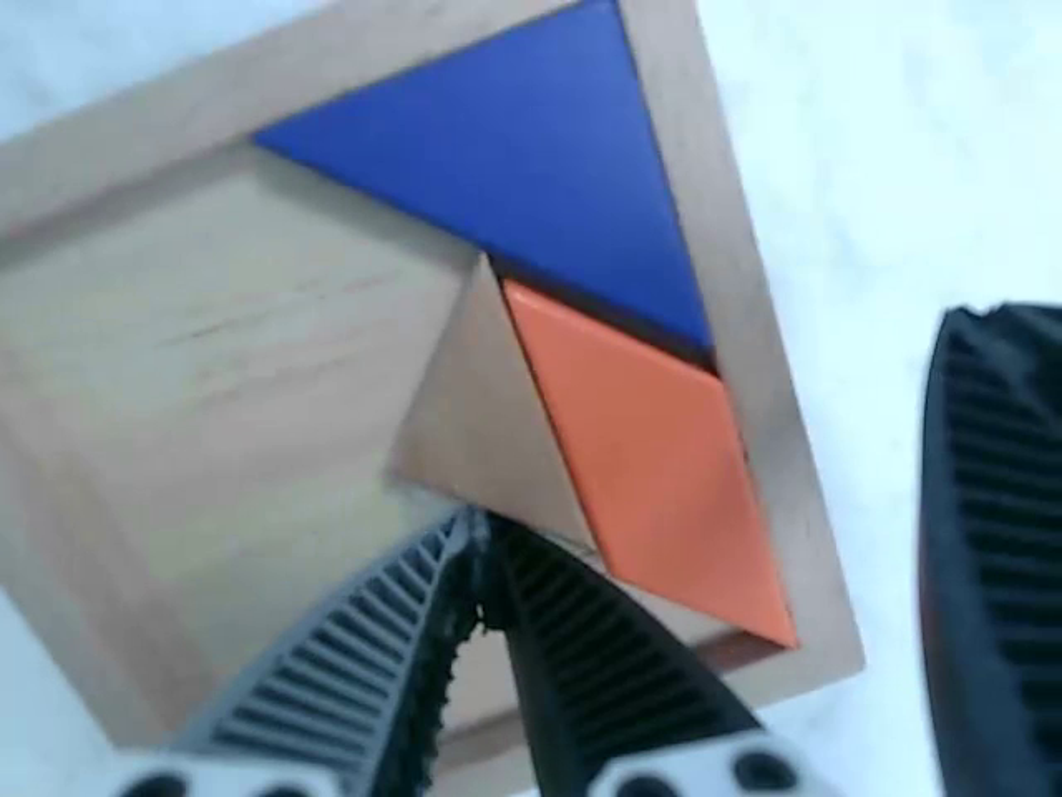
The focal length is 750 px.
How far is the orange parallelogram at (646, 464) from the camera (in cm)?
10.8
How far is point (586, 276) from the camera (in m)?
0.10
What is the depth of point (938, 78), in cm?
10.5
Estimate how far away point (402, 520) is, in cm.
11.9
